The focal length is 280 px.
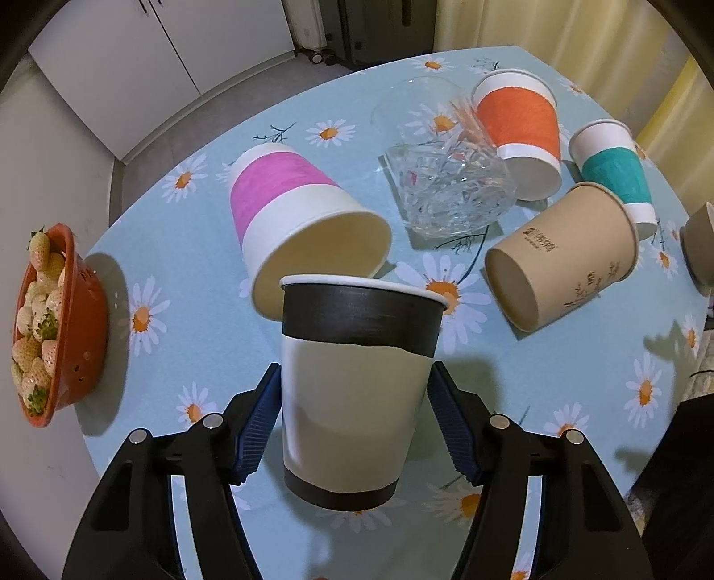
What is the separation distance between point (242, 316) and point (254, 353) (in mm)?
26

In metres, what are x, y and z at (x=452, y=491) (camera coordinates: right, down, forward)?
(0.056, 0.115, 0.128)

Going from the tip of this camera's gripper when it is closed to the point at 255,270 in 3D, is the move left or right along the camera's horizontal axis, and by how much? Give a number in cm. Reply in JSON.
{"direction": "left", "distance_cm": 4.0}

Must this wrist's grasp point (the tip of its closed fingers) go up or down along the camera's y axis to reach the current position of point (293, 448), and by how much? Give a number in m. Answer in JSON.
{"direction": "down", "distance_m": 0.025}

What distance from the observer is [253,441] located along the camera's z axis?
76 millimetres

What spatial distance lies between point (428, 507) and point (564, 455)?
10.9 centimetres

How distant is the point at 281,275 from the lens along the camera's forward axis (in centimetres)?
11.3

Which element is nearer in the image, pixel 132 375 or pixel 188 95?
pixel 132 375

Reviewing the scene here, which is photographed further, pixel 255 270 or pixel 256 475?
pixel 256 475

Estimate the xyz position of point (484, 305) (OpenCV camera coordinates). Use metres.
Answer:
(0.077, 0.004, 0.157)

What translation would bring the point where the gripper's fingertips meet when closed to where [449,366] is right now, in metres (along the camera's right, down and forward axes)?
(0.052, 0.004, 0.019)

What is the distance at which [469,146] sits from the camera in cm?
12.0

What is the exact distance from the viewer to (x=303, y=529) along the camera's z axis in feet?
0.414

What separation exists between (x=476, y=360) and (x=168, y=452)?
0.156m

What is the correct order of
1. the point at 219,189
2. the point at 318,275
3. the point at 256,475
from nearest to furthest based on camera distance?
the point at 318,275
the point at 256,475
the point at 219,189

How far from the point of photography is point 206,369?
159 millimetres

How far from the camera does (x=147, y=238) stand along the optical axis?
194 mm

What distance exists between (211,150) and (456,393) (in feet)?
0.932

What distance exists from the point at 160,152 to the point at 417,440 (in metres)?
1.374

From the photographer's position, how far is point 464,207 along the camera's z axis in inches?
5.21

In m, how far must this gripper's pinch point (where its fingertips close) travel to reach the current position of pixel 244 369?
0.076

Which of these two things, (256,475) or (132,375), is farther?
(132,375)

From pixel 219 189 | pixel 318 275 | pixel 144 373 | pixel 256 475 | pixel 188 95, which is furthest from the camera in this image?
pixel 188 95

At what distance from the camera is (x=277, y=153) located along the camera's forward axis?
0.443 ft

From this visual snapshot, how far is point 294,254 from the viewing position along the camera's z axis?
0.107m

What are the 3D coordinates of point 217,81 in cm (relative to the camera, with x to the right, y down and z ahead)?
(-66.2, -102.0, 86.6)
